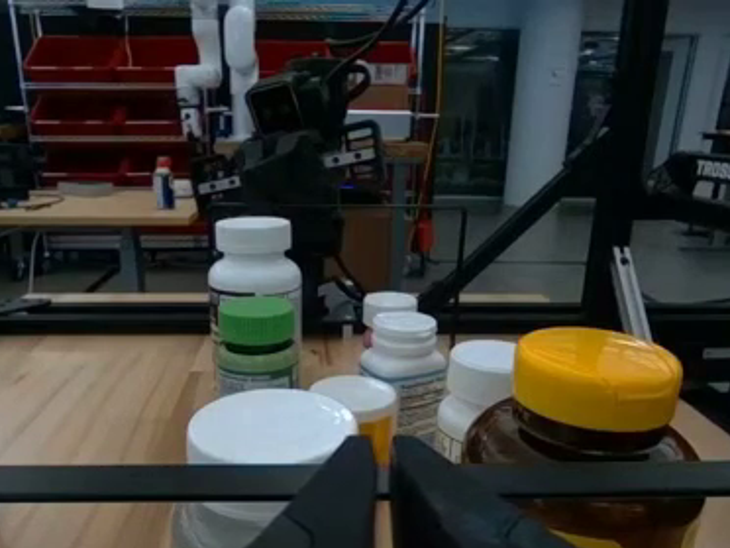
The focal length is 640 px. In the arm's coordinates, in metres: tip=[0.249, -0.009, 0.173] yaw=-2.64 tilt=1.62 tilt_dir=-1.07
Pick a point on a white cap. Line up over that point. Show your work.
White cap: pixel (248, 234)
Spot straight below the gripper: below the image
Gap right in the image ≈ -0.067 m
Gap up in the image ≈ 0.327 m
Image right, in the arm's axes = (cos(yaw), sin(yaw)) = (cos(-2.64), sin(-2.64)) = (-0.877, -0.481)
Image up, in the arm's axes = (-sin(yaw), cos(yaw)) = (0.481, -0.877)
Move = gap right × image right + gap up × image up = -0.067 × (-0.877, -0.481) + 0.327 × (0.481, -0.877) = (0.216, -0.255) m
Target = tip + move = (0.249, -0.009) + (0.216, -0.255) = (0.465, -0.264) m
Distance to move = √(0.216² + (-0.255)²) = 0.334 m
Lined up already (within 0.02 m)? 0.334 ≥ 0.02, so no
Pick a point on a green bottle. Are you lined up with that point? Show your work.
Green bottle: pixel (258, 352)
Spot straight below the gripper: below the image
Gap right in the image ≈ -0.051 m
Gap up in the image ≈ 0.240 m
Image right, in the arm's axes = (cos(yaw), sin(yaw)) = (cos(-2.64), sin(-2.64)) = (-0.877, -0.481)
Image up, in the arm's axes = (-sin(yaw), cos(yaw)) = (0.481, -0.877)
Move = gap right × image right + gap up × image up = -0.051 × (-0.877, -0.481) + 0.240 × (0.481, -0.877) = (0.160, -0.186) m
Target = tip + move = (0.249, -0.009) + (0.160, -0.186) = (0.409, -0.195) m
Distance to move = √(0.160² + (-0.186)²) = 0.245 m
Lined up (within 0.02 m)? 0.245 ≥ 0.02, so no
